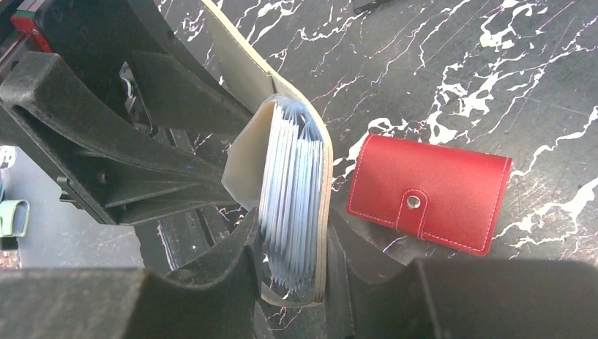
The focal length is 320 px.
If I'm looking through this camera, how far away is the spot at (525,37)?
23.8 centimeters

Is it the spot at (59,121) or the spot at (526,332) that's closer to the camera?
The spot at (526,332)

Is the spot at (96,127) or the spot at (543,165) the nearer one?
The spot at (96,127)

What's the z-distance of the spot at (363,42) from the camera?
31.0 centimeters

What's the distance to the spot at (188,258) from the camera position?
39.7 centimeters

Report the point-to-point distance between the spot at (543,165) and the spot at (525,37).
9.8 centimeters

